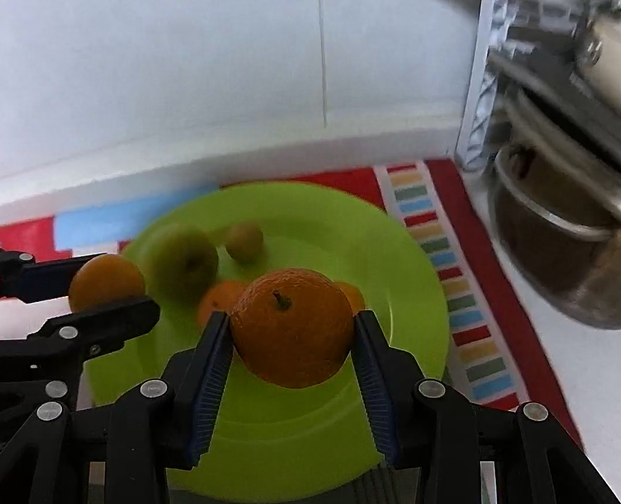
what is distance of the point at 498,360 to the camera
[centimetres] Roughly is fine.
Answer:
Close to 19 centimetres.
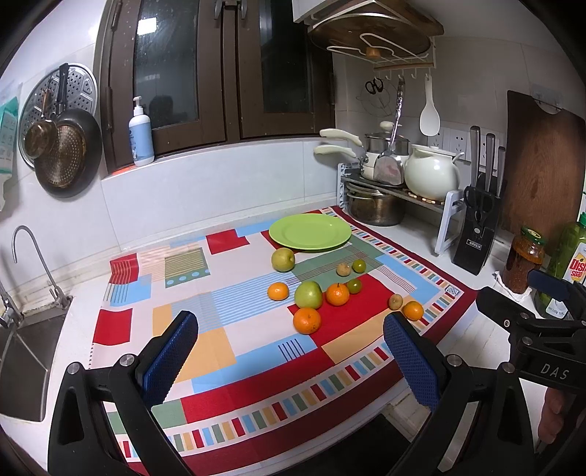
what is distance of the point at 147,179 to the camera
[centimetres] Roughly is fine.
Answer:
Close to 47 centimetres.
